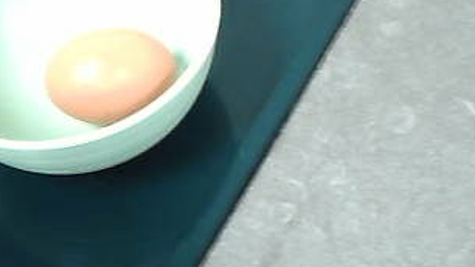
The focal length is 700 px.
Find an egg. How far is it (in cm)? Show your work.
Location: (109, 73)
Edge pixels: (55, 104), (160, 41)
Apparent size = sqrt((160 - 55)^2 + (104 - 41)^2) = 122 px
Real size ≈ 5.4 cm
Distance from the camera = focal length * real size / apparent size = 700 * 5.4 / 122 = 31.0 cm
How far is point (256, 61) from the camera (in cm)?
34.7
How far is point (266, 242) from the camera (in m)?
0.30
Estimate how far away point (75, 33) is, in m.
0.35
